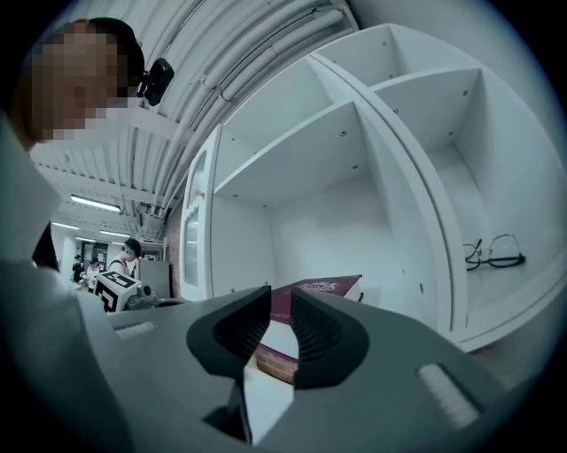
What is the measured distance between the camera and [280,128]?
46.7cm

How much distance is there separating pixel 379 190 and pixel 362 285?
239 mm

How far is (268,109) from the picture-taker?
15.23 inches

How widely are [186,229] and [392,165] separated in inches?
24.03

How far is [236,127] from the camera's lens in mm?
442

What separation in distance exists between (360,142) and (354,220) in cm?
19.4

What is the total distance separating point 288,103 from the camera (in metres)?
0.37

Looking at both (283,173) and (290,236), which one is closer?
(283,173)

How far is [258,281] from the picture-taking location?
0.40 meters

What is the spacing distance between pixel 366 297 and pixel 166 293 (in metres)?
2.74

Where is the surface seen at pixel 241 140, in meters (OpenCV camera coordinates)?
(-0.177, -0.354, 0.498)

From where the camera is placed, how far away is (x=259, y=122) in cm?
43.4

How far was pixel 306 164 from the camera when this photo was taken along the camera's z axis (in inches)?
11.01

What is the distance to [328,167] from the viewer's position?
0.975 ft

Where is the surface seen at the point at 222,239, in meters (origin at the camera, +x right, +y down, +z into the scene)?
(-0.162, 0.041, 0.340)

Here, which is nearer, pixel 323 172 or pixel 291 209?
pixel 323 172

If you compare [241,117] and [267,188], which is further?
[241,117]

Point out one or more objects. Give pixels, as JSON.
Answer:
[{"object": "book", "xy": [319, 286]}]
